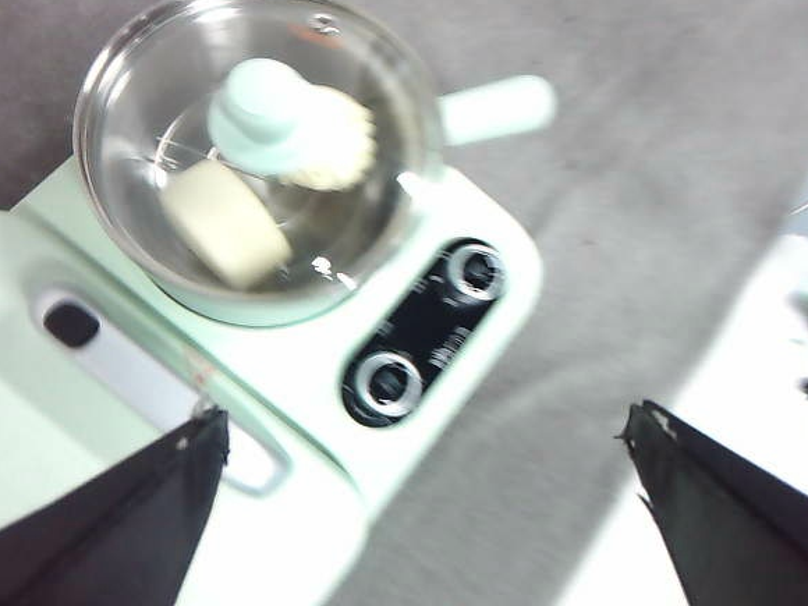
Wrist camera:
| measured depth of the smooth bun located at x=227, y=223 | 29.0 centimeters |
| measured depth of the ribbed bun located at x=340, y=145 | 31.8 centimeters |
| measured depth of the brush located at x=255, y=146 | 26.1 centimeters |
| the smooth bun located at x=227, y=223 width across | 3.8 centimeters |
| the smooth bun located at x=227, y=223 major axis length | 6.4 centimeters |
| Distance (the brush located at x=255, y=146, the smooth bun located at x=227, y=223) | 4.6 centimeters |
